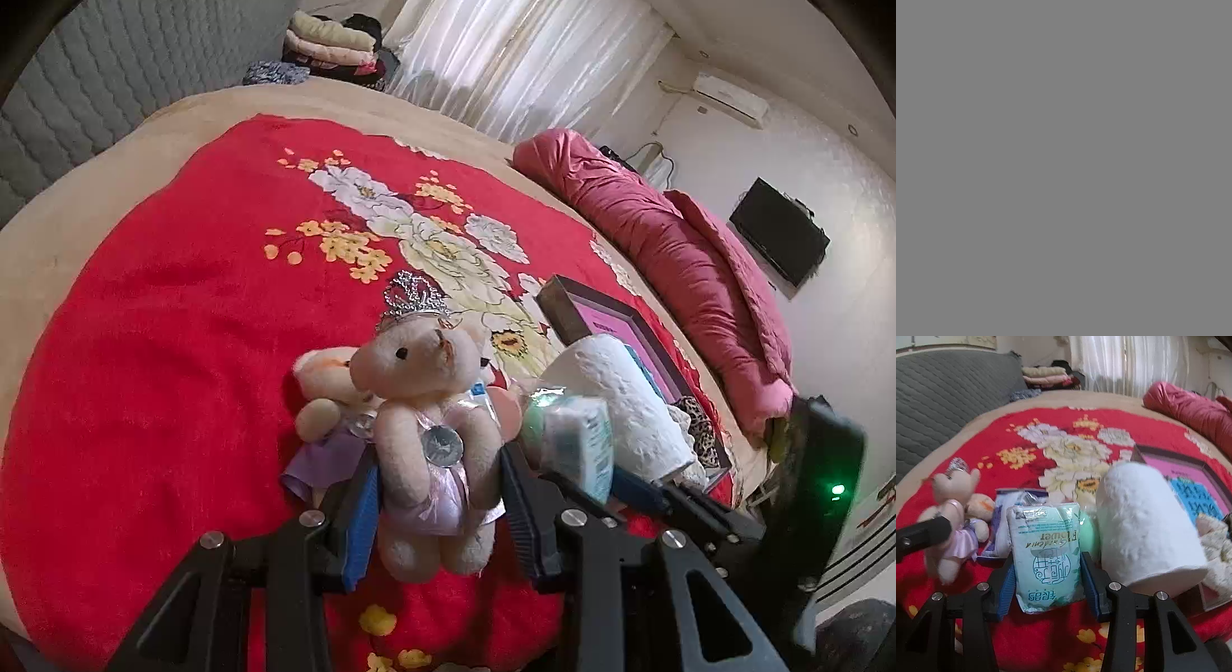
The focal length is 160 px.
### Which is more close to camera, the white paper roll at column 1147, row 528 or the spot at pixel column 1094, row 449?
The white paper roll at column 1147, row 528.

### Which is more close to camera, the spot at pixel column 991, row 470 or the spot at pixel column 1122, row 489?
The spot at pixel column 1122, row 489.

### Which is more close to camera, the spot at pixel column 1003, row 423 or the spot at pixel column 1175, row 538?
The spot at pixel column 1175, row 538.

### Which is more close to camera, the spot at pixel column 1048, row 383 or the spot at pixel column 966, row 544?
The spot at pixel column 966, row 544.

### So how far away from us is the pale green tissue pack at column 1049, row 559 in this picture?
Roughly 9.8 cm.

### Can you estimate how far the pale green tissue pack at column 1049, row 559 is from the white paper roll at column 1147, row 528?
Roughly 6.8 cm.

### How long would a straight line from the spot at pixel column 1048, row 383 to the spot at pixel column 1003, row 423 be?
Roughly 143.1 cm.

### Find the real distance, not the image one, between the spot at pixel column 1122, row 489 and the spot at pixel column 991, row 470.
Roughly 24.5 cm.

